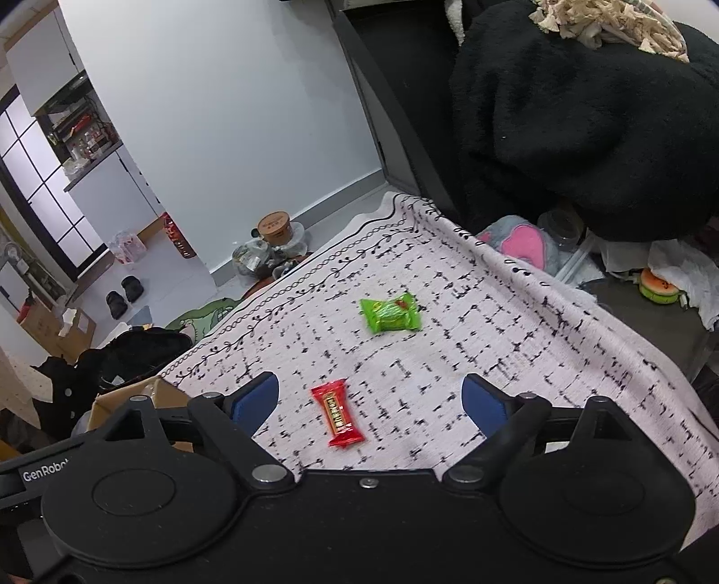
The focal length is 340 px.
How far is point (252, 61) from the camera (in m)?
0.957
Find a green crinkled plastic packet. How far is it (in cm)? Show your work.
Position in the image: (390, 312)
Edges: (364, 318), (418, 311)
Apparent size = √((418 − 364)² + (318 − 311)²) = 54 px
Physical size ≈ 5.7 cm
Distance = focal length × physical size / apparent size = 340 × 5.7 / 54 = 35.9 cm
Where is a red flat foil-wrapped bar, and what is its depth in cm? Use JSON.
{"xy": [337, 414], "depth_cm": 30.1}
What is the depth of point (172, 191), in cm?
110.0
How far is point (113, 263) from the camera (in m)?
2.103
